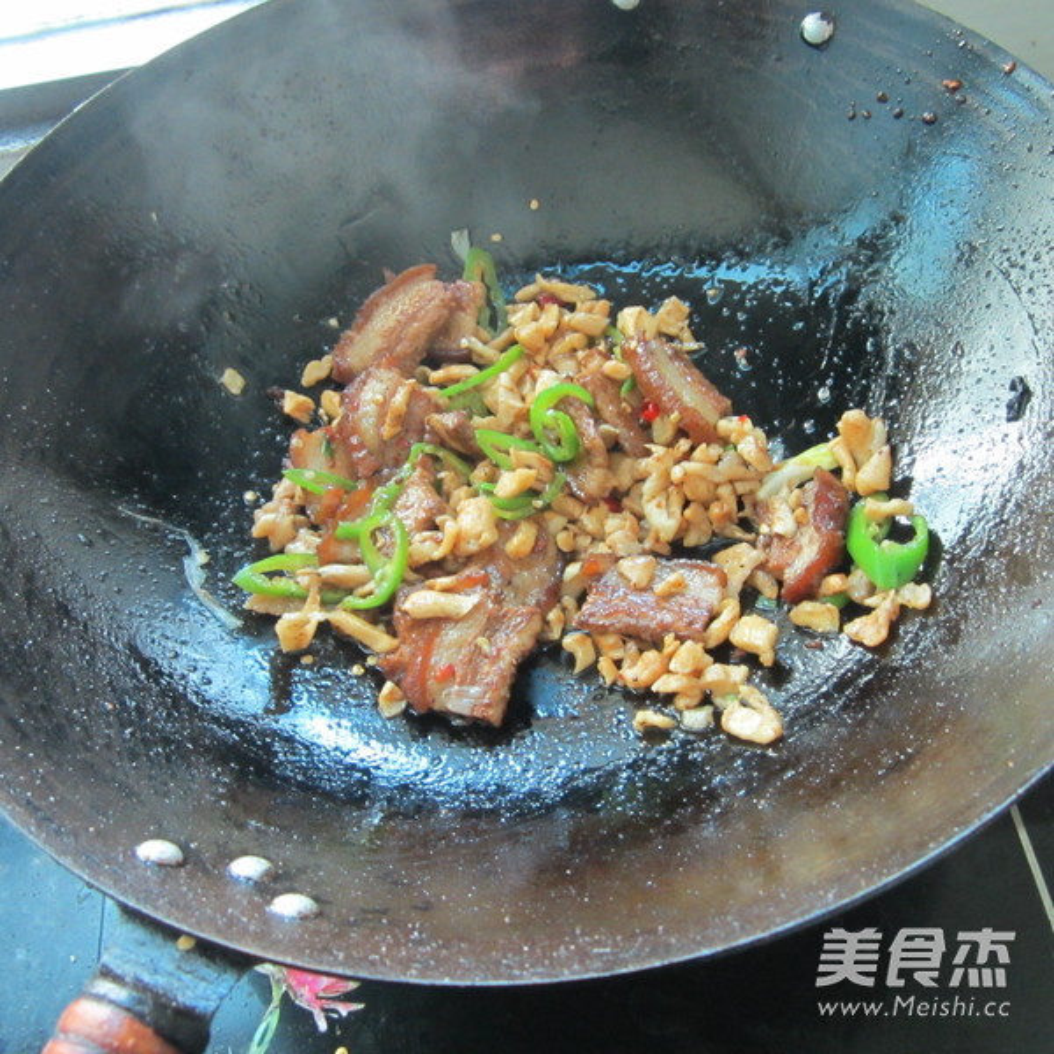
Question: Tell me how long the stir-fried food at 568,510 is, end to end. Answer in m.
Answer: 0.180 m

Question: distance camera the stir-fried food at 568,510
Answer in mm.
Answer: 413 mm

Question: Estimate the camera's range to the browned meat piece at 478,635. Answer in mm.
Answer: 387 mm

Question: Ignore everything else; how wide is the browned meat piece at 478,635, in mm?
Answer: 33 mm

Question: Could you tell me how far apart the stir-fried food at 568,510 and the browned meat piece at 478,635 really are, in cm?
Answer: 4.8 cm

